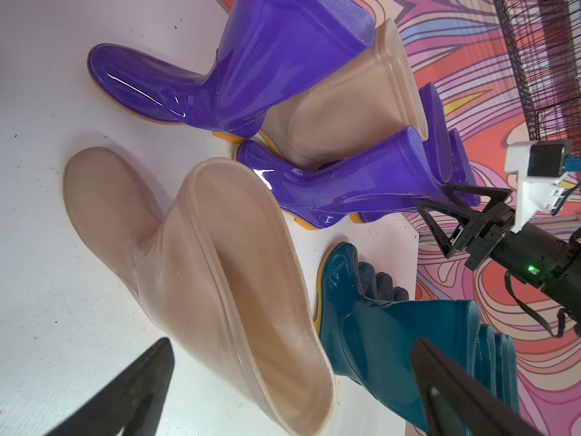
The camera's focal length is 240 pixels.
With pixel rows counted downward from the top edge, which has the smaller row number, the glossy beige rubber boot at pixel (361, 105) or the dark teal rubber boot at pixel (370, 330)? the glossy beige rubber boot
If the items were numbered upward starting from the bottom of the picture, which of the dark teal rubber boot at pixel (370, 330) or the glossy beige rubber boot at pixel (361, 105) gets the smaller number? the dark teal rubber boot
